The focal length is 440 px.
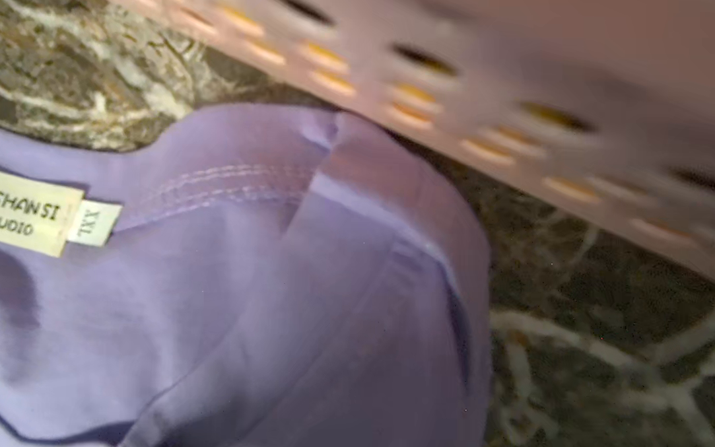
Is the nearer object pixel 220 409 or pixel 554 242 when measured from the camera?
pixel 220 409

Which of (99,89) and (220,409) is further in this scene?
(99,89)

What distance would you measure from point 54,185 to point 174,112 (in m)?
0.036

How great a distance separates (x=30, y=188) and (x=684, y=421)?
0.514 ft

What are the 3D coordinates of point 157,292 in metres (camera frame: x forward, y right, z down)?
(0.098, -0.047, 0.015)

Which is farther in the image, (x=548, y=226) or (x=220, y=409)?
(x=548, y=226)

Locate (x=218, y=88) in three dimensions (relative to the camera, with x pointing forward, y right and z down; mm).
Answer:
(106, -35, -31)

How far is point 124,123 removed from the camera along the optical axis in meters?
0.106

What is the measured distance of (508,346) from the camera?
10.6cm

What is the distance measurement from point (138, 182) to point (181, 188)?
1.2cm

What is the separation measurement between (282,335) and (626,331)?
2.86 inches

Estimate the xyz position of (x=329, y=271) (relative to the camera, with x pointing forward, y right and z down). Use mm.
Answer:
(92, -6, 9)

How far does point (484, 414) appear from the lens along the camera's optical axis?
10.3cm

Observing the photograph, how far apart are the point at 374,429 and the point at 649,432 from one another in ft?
0.199

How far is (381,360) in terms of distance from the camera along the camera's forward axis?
0.089m

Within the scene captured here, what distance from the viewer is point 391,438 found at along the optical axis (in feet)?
0.278

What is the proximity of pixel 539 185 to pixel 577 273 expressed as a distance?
1.01 inches

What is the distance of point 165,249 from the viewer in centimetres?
9.9

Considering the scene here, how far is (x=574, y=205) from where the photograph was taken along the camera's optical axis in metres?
0.094

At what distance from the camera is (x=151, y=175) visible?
0.334ft

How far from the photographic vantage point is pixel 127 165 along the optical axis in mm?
104
